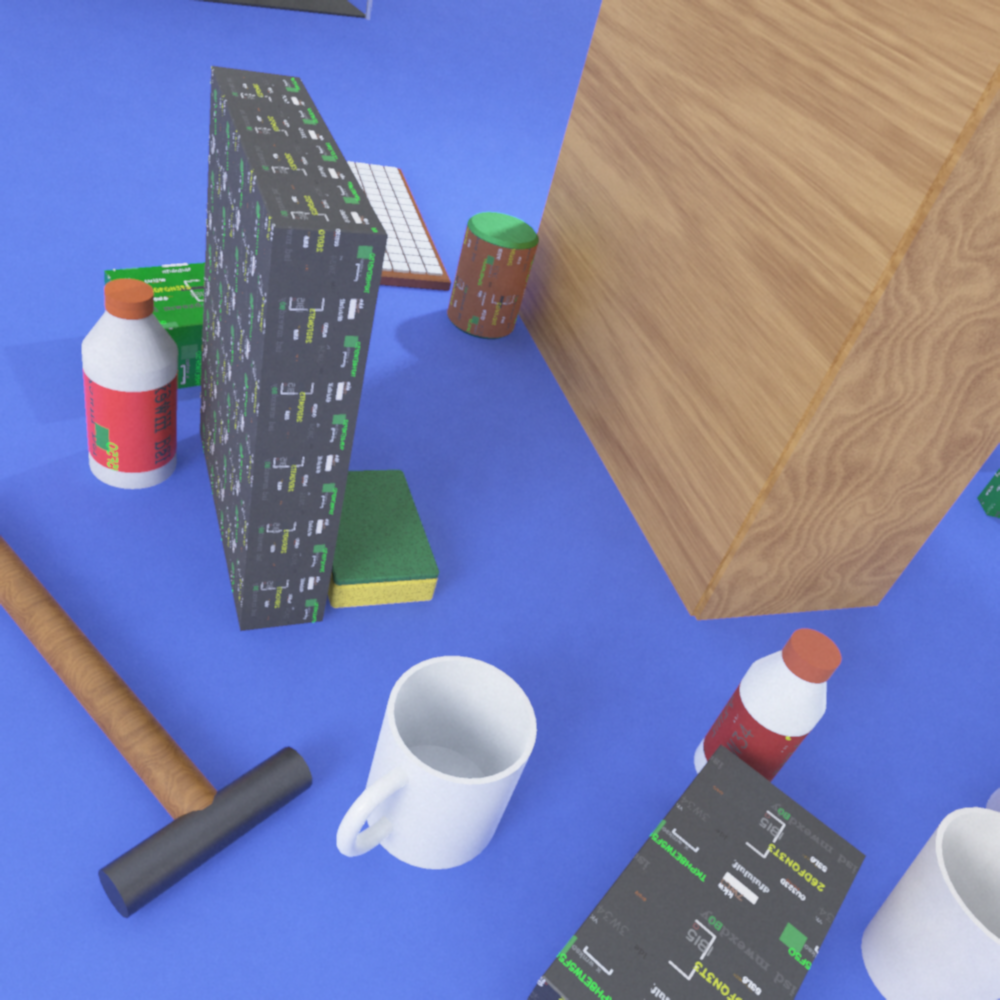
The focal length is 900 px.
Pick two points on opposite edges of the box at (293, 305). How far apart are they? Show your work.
Physical span ≈ 34.3 cm
Opposite edges: (284, 625), (301, 80)
Apparent span = sqrt((301 - 284)^2 + (625 - 80)^2) = 545 px
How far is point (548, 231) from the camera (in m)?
0.92
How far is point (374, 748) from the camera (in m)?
0.54
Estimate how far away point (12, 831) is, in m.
0.45
